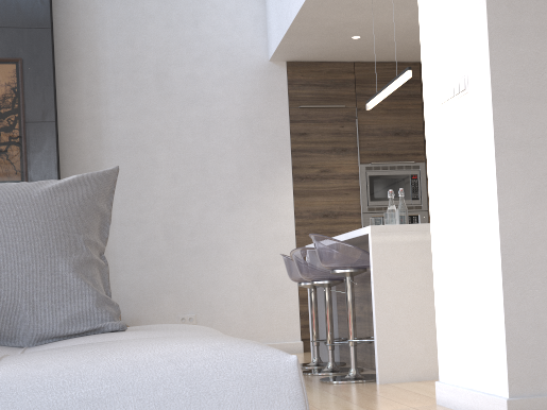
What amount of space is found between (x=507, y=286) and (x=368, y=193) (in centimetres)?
494

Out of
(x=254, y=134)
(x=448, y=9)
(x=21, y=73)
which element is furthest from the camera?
(x=254, y=134)

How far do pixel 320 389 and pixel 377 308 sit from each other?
53 cm

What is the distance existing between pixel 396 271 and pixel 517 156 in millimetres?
1794

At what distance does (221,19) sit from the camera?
814cm

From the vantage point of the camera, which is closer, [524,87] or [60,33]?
[524,87]

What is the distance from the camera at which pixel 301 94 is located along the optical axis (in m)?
8.18

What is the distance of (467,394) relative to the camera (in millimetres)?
3580

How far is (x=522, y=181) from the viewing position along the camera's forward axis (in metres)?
3.31

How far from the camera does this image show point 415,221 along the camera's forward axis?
324 inches

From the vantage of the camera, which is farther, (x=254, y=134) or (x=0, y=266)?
(x=254, y=134)

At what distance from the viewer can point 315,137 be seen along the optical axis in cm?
816

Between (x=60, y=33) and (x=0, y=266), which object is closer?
(x=0, y=266)

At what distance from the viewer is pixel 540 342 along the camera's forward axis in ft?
10.7

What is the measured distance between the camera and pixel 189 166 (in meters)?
7.97

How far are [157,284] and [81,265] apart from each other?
5.69m

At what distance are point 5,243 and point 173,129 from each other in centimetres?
587

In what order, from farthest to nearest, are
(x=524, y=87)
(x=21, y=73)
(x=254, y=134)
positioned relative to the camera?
(x=254, y=134) → (x=21, y=73) → (x=524, y=87)

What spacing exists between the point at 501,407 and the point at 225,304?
15.8 ft

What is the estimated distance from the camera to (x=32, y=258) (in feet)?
7.07

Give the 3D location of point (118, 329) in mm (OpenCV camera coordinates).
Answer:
(-350, 283, 2150)

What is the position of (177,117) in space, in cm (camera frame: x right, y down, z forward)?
(-79, -72, 800)

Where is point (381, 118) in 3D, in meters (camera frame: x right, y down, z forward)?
(0.95, -0.76, 8.27)
